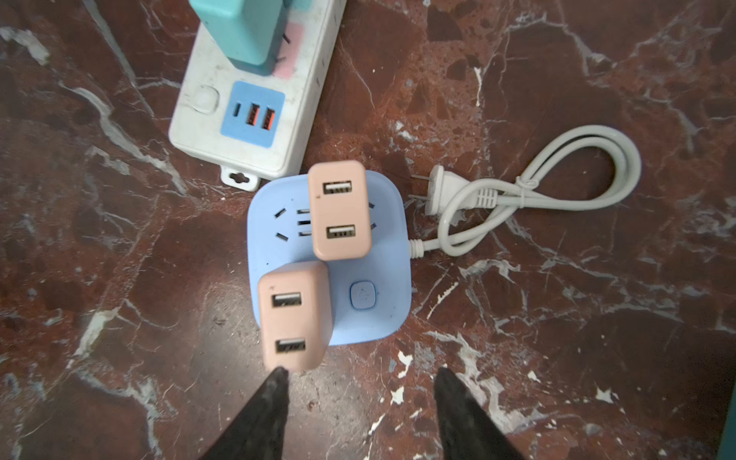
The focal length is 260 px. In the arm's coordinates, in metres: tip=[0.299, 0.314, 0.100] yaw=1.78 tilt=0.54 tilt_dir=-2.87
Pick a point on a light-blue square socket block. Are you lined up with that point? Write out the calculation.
Light-blue square socket block: pixel (370, 318)
Going straight down, the gripper lands at: (359, 329)
Gap right in the picture ≈ 0.006 m
Gap up in the picture ≈ 0.006 m
Picture right, in the arm's axes = (cos(yaw), sin(yaw)) = (cos(1.78), sin(1.78)) = (-0.208, 0.978)
Picture up, in the arm's axes = (-sin(yaw), cos(yaw)) = (-0.978, -0.208)
Move = gap right * picture right + gap up * picture up = 0.006 * (-0.208, 0.978) + 0.006 * (-0.978, -0.208) = (-0.007, 0.005) m
Goal = tip + move = (0.299, 0.314) + (-0.007, 0.005) = (0.292, 0.319) m
Distance to move = sqrt((-0.007)^2 + 0.005^2) = 0.009 m
Lined up (within 0.02 m)? 0.009 < 0.02, so yes
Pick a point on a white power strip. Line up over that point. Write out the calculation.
White power strip: pixel (246, 131)
Going straight down, the gripper lands at: (359, 329)
Gap right in the picture ≈ -0.069 m
Gap up in the picture ≈ 0.113 m
Picture right, in the arm's axes = (cos(yaw), sin(yaw)) = (cos(1.78), sin(1.78)) = (-0.208, 0.978)
Picture up, in the arm's axes = (-sin(yaw), cos(yaw)) = (-0.978, -0.208)
Move = gap right * picture right + gap up * picture up = -0.069 * (-0.208, 0.978) + 0.113 * (-0.978, -0.208) = (-0.096, -0.091) m
Goal = tip + move = (0.299, 0.314) + (-0.096, -0.091) = (0.203, 0.223) m
Distance to move = sqrt((-0.096)^2 + (-0.091)^2) = 0.132 m
Lined up already (within 0.02 m)? 0.132 >= 0.02, so no
